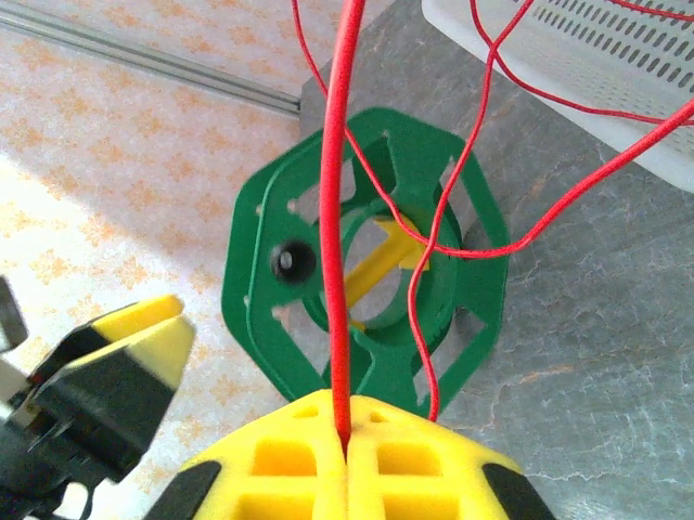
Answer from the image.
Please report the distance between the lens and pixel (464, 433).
Roughly 45 cm

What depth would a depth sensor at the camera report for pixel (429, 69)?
Roughly 55 cm

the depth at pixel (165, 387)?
Roughly 23 cm

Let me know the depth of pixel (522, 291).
Roughly 41 cm

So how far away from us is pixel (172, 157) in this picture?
Roughly 82 cm

